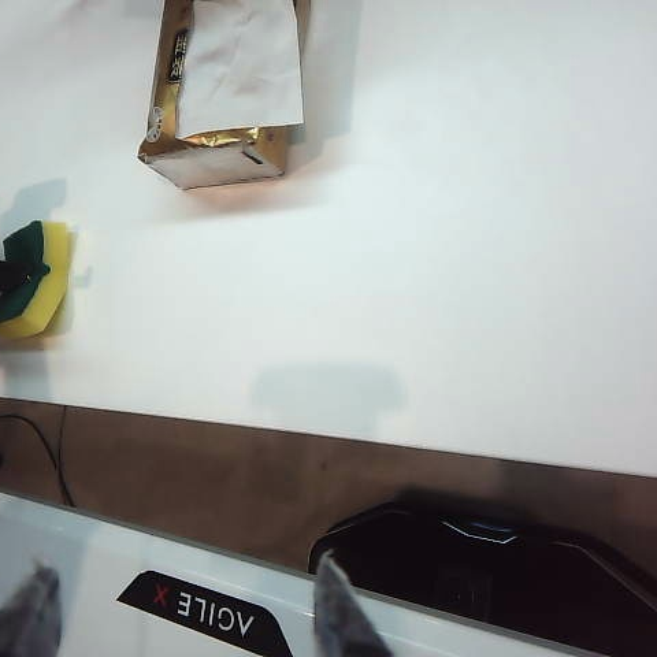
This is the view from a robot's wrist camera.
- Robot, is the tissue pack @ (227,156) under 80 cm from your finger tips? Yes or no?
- Yes
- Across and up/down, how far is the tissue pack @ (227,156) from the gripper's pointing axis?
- 1.3 cm left / 4.0 cm down
